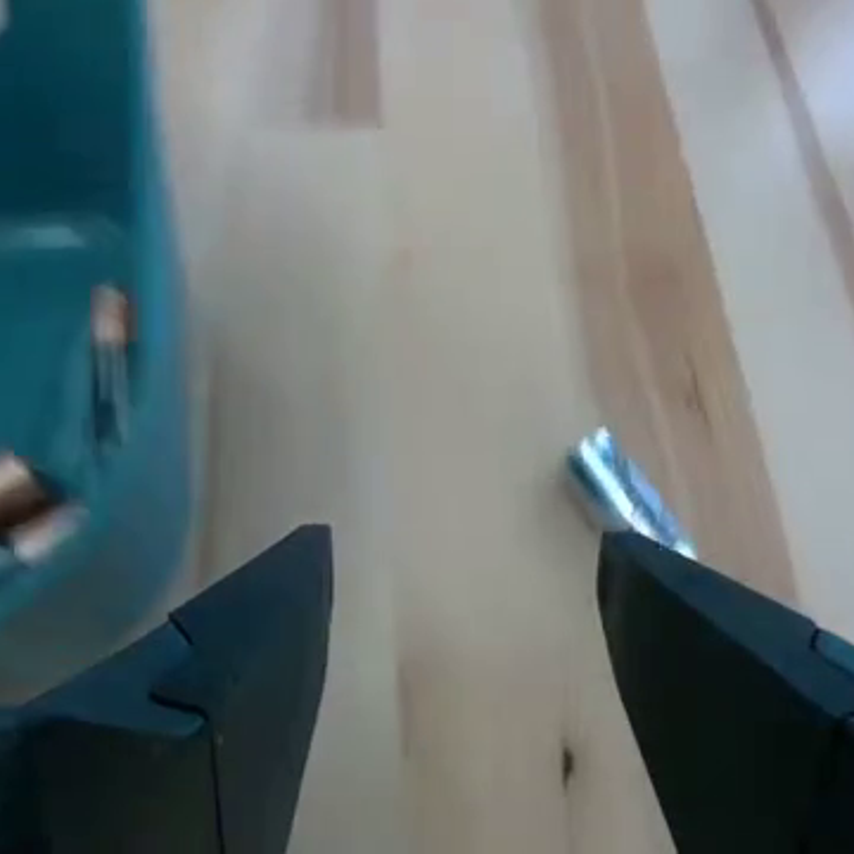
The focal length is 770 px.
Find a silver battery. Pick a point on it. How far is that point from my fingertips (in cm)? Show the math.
Where the fingertips would meet: pixel (472, 570), depth ~ 11.0 cm
Silver battery: pixel (617, 496), depth ~ 17.2 cm
Forward = object depth - fingertip depth = 17.2 - 11.0 = 6.2 cm
Right of the fingertips ~ 3.8 cm
Down from the fingertips ~ -0.5 cm
Straight-line distance = sqrt(forward**2 + right**2 + down**2) = sqrt(6.2**2 + 3.8**2 + (-0.5)**2) = 7.3 cm
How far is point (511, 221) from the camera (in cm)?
21.3
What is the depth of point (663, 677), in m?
0.084
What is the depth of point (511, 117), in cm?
23.0
